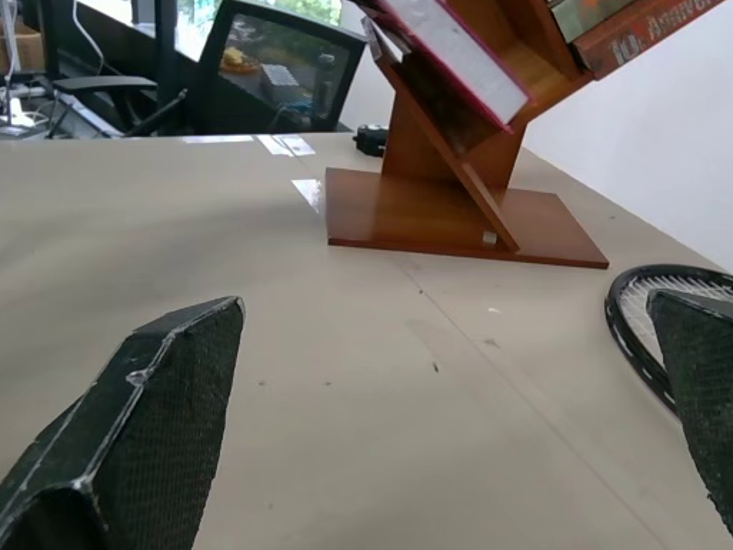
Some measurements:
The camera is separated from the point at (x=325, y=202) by 58.1 centimeters.
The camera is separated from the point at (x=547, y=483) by 31.9 centimeters.
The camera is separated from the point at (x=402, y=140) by 65.0 centimeters.
